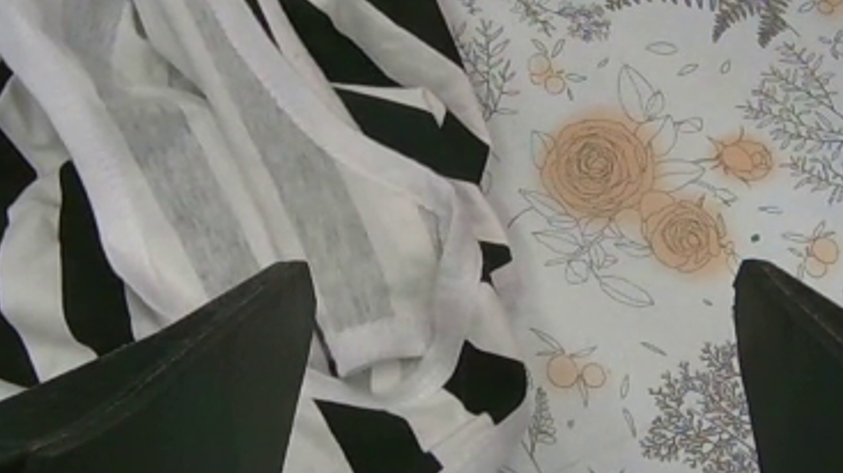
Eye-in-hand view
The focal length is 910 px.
<question>Which is nearer the gripper, the striped fabric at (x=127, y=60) or the floral table cover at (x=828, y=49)?</question>
<answer>the striped fabric</answer>
